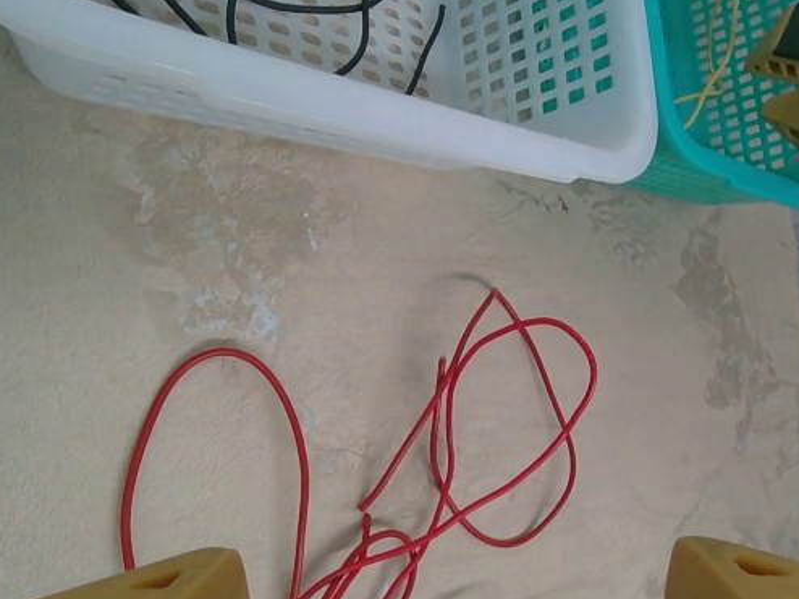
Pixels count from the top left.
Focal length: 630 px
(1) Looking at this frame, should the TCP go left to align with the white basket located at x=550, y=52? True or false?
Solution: False
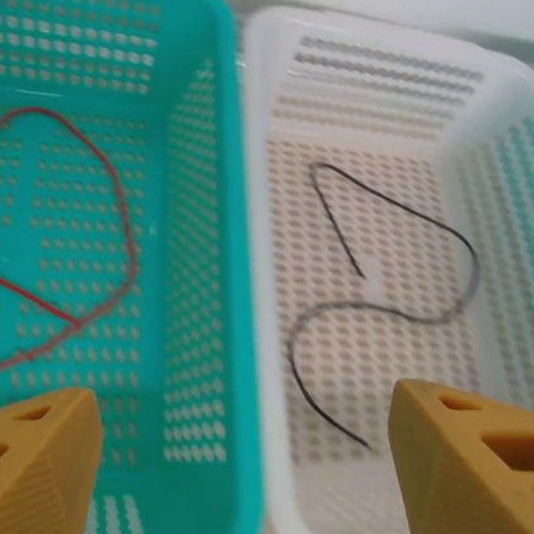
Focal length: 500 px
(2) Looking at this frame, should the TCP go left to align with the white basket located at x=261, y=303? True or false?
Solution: False
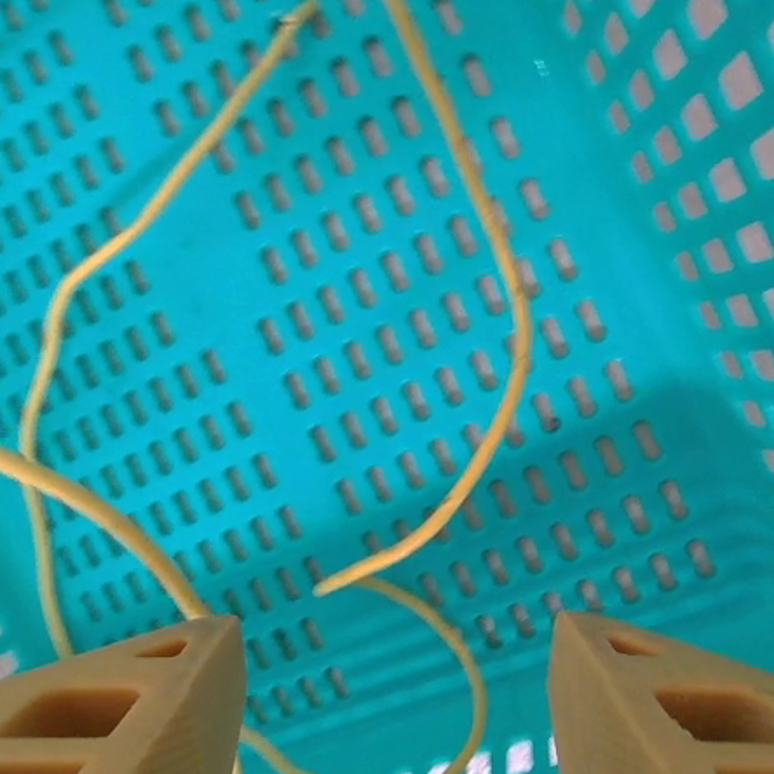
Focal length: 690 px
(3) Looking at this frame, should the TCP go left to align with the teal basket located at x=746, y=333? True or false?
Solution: False
